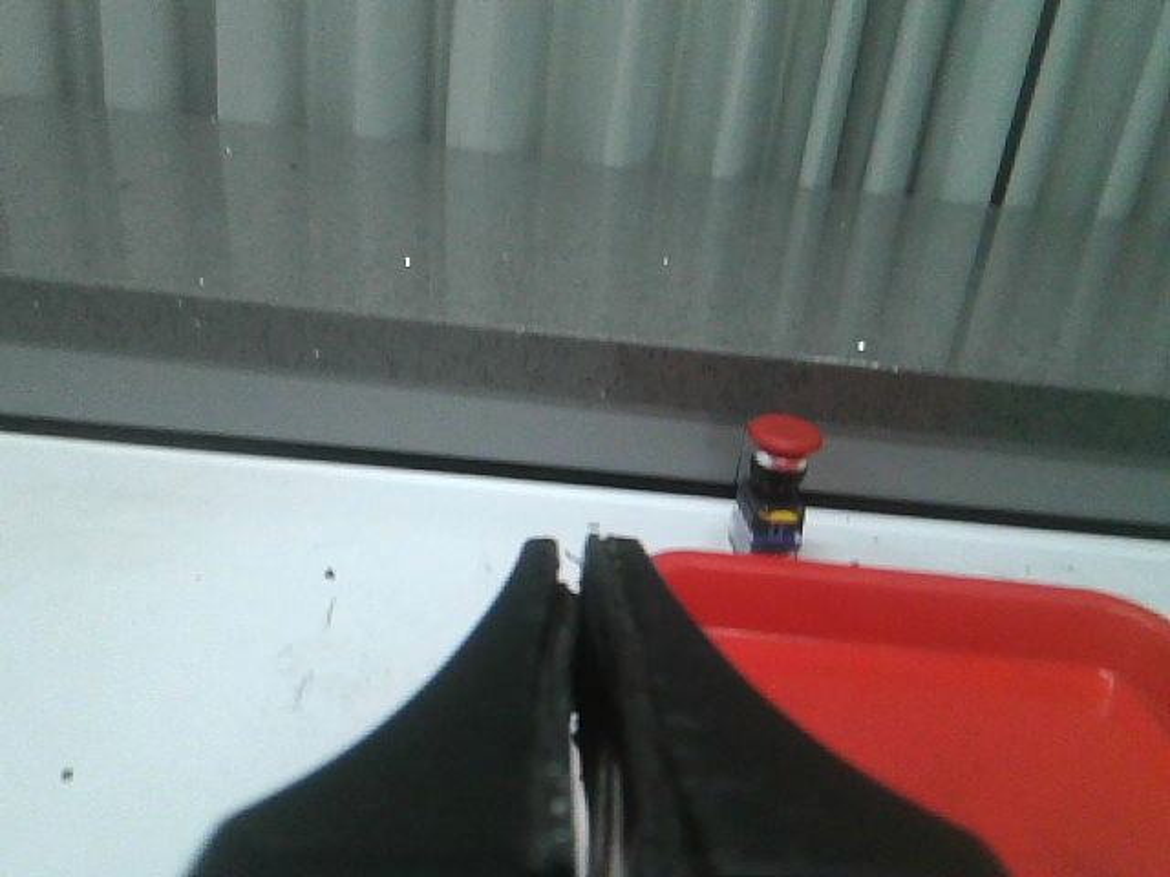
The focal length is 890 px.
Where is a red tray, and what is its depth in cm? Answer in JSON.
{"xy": [1000, 702], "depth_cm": 40.3}
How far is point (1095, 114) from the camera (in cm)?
111.5
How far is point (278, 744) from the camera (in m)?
0.344
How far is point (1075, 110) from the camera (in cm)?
111.2
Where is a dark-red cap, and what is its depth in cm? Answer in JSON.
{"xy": [790, 437], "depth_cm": 46.6}
